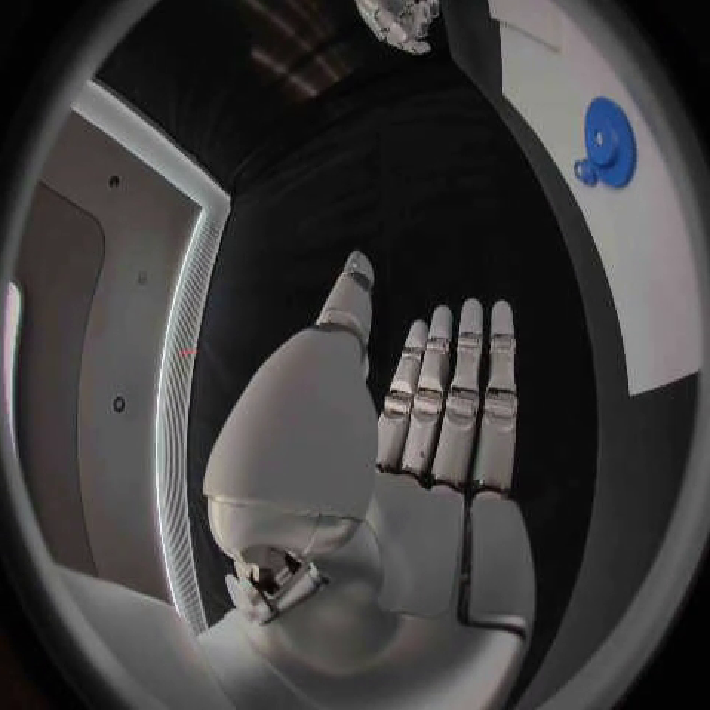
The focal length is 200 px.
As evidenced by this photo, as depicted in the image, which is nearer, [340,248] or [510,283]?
[510,283]

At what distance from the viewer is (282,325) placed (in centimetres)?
76.4

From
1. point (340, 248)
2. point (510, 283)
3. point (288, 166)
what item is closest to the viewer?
point (510, 283)

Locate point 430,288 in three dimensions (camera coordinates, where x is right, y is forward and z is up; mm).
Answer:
(216, 545, 153)

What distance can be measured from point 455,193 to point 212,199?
1.520m

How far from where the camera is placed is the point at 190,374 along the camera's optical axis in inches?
42.70

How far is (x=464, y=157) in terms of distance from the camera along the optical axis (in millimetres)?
541

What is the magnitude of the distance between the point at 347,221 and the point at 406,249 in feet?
0.867

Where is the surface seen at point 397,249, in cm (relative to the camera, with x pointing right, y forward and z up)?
(13.7, 60.6, 27.0)

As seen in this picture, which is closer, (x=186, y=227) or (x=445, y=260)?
(x=445, y=260)

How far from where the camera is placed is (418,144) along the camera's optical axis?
0.628m

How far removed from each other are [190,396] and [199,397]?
163 mm

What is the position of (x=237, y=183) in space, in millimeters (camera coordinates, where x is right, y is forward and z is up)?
(-867, 1144, 1015)

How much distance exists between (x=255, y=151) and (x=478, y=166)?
1370 millimetres

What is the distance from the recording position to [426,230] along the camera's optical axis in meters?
0.574

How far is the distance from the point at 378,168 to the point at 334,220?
258mm

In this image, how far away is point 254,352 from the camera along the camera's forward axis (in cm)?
82.0

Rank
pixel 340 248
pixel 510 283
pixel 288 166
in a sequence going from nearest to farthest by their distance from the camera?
pixel 510 283, pixel 340 248, pixel 288 166

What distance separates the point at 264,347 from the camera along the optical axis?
2.604 ft

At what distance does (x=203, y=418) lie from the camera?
966 mm

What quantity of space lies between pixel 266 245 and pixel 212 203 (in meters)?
0.735

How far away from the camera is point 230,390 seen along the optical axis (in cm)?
86.8
